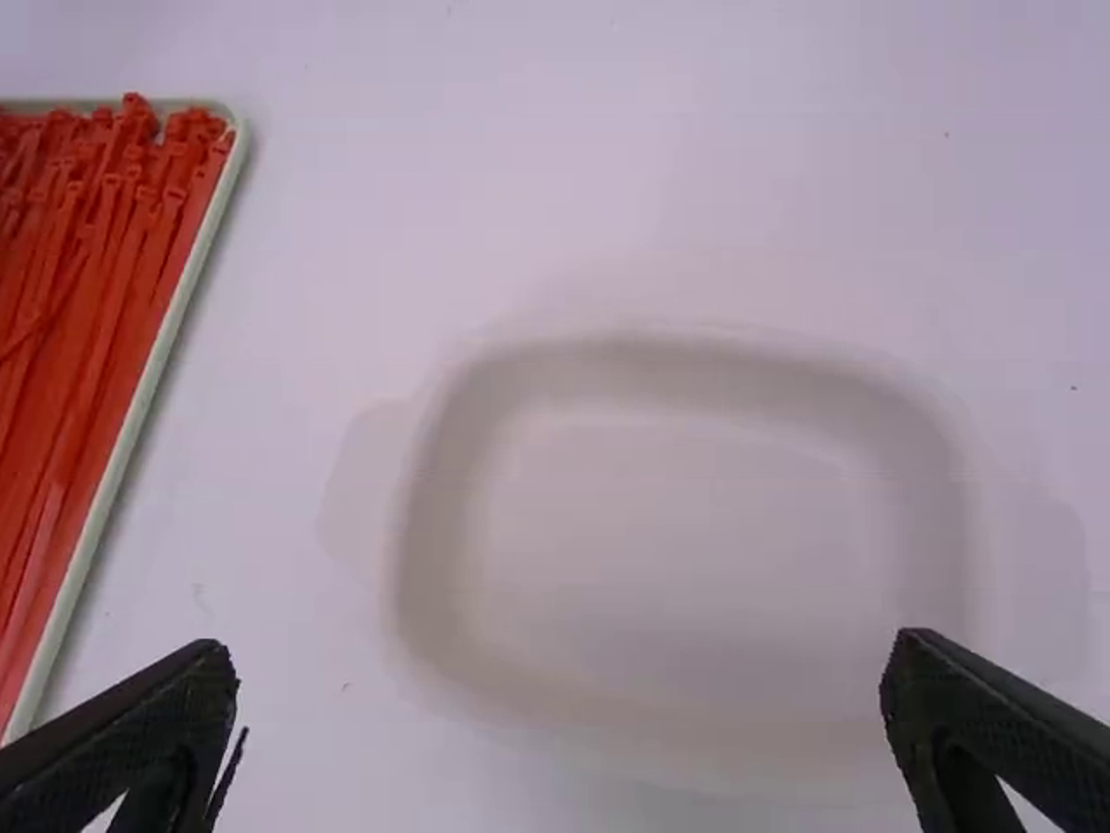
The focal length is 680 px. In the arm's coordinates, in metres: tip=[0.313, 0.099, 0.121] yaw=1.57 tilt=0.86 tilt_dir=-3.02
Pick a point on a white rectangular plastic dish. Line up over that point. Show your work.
White rectangular plastic dish: at (52, 637)
Where the gripper would land: (629, 694)
Error right in the image ≈ -0.229 m
Error up in the image ≈ 0.023 m
Image right, in the arm's axes = (cos(yaw), sin(yaw)) = (cos(1.57), sin(1.57)) = (0.001, 1.000)
Image up, in the arm's axes = (-sin(yaw), cos(yaw)) = (-1.000, 0.001)
Move = error right * image right + error up * image up = -0.229 * (0.001, 1.000) + 0.023 * (-1.000, 0.001) = (-0.023, -0.229) m
New position = tip + move = (0.313, 0.099) + (-0.023, -0.229) = (0.290, -0.130) m
Distance to move = sqrt((-0.023)^2 + (-0.229)^2) = 0.230 m
Already lined up (within 0.02 m)? 0.230 >= 0.02, so no
